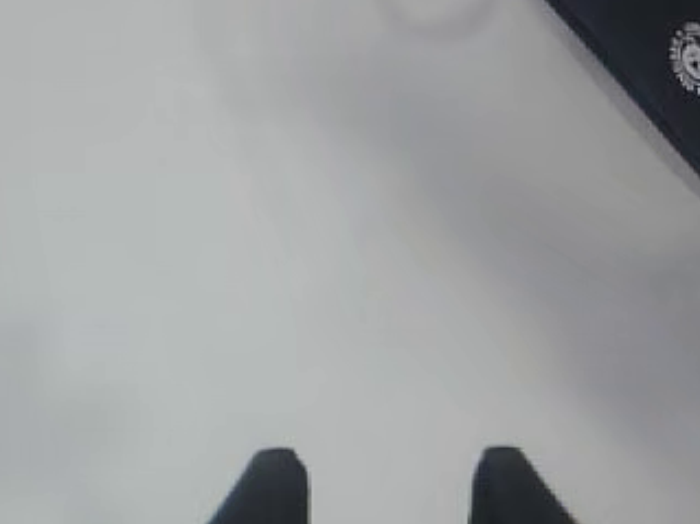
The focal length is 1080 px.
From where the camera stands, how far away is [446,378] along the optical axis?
52.7 cm

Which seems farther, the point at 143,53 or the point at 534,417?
the point at 143,53

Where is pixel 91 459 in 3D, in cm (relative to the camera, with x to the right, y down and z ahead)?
(-12.7, 9.7, 53.5)

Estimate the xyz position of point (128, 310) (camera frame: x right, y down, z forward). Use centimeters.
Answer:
(-11.7, 2.6, 57.5)

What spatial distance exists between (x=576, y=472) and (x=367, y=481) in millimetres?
96

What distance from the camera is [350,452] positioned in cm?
51.6

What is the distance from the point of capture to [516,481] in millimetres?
109

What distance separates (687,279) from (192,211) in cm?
26.7

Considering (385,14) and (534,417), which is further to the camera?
(385,14)

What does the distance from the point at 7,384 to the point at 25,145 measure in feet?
0.513

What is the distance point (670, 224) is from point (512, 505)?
47.5cm

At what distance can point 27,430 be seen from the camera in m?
0.548

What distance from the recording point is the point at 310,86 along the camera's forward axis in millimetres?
634

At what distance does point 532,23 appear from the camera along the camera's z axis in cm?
63.3

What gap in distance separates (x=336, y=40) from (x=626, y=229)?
21.3 cm

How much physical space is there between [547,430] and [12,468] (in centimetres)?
26.2

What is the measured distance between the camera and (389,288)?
0.558 m

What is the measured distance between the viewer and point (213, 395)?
21.32 inches

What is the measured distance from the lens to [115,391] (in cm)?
55.2

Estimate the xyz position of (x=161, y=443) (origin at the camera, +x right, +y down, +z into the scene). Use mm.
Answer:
(-92, 89, 533)

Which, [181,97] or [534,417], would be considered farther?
[181,97]
